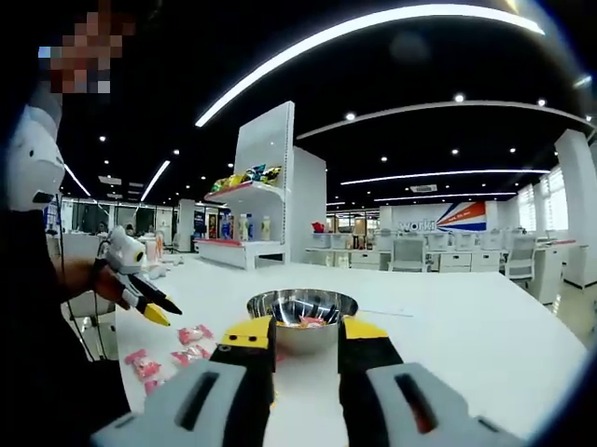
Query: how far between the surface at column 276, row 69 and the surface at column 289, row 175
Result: 1.21 m
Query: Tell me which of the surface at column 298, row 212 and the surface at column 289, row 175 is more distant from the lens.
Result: the surface at column 298, row 212
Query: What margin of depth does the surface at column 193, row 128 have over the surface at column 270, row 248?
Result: 1.55 m
